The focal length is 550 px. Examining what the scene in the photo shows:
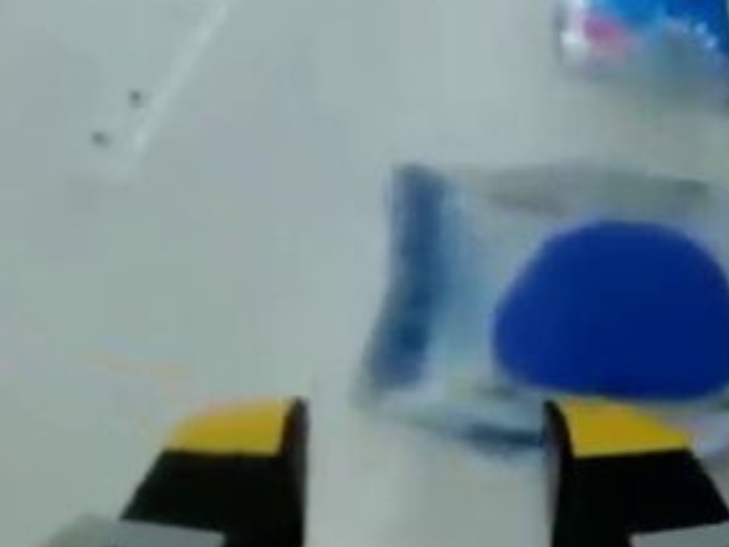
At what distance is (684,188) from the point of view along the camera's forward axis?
21.5 cm

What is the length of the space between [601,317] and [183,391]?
184 mm

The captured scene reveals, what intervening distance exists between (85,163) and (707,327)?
13.15 inches

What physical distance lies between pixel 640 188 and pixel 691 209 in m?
0.027

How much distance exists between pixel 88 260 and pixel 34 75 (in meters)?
0.173

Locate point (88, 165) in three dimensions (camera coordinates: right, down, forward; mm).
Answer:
(-165, -57, 290)

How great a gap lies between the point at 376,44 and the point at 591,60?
120 millimetres

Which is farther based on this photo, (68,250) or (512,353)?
(68,250)

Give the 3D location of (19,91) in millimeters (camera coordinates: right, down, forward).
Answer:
(-258, -119, 326)

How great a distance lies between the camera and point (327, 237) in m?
0.251

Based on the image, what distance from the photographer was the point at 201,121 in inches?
11.24

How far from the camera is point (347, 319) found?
238mm

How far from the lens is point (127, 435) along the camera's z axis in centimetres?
23.6

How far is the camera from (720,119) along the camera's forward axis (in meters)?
0.235

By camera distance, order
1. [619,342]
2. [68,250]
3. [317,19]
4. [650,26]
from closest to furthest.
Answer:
[619,342] < [650,26] < [68,250] < [317,19]

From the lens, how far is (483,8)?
0.281 metres

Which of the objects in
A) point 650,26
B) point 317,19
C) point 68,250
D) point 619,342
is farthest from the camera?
point 317,19

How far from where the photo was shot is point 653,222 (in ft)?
0.704

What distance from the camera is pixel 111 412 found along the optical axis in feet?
0.789

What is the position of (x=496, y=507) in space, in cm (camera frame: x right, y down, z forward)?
(5.0, 9.6, 20.2)

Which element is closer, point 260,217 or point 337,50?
point 260,217

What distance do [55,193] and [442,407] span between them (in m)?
0.248
